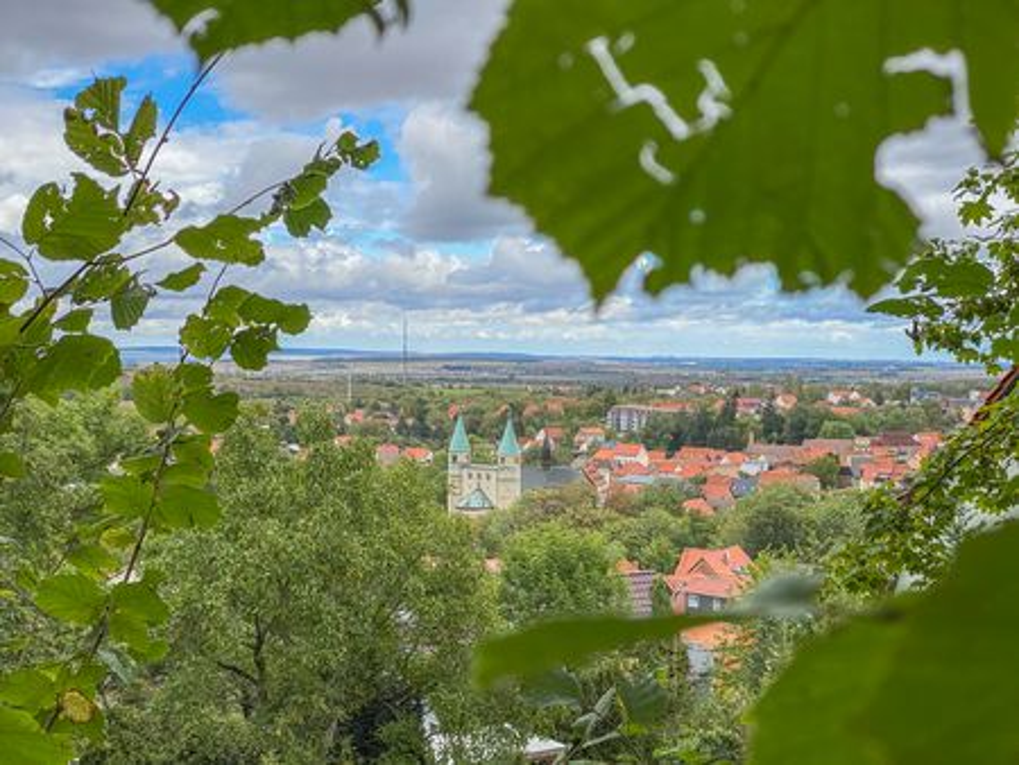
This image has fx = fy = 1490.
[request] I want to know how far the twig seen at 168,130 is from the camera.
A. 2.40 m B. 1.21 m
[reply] B. 1.21 m
